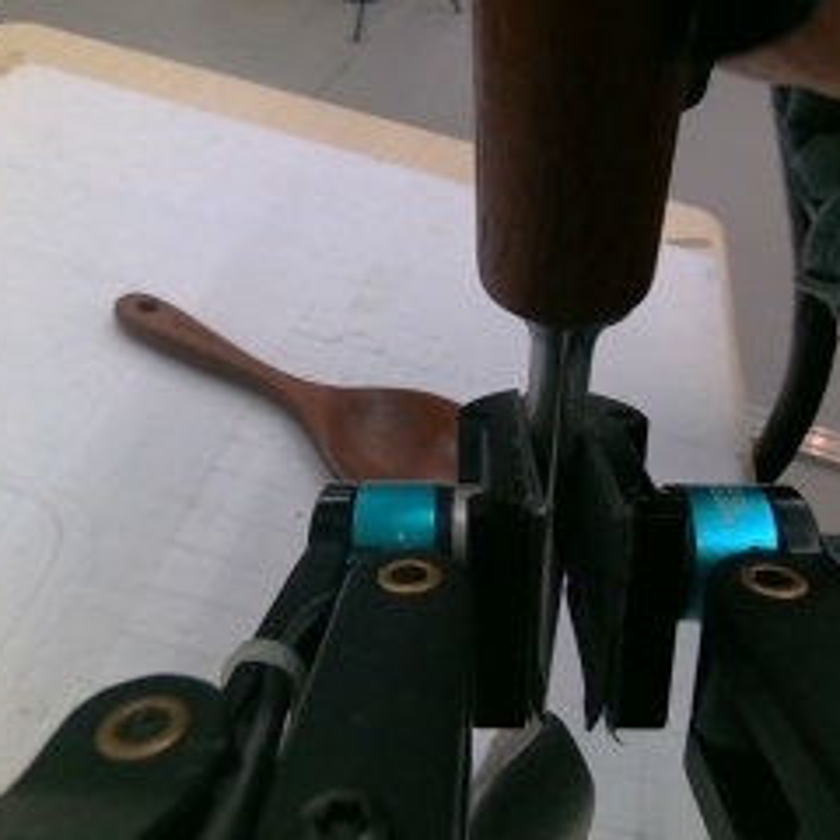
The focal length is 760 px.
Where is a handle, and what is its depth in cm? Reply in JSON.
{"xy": [579, 61], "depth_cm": 7.4}
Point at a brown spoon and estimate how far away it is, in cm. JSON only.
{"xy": [379, 428], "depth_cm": 33.8}
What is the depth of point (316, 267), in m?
0.429
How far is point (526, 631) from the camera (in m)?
0.081
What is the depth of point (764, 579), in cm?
7.3
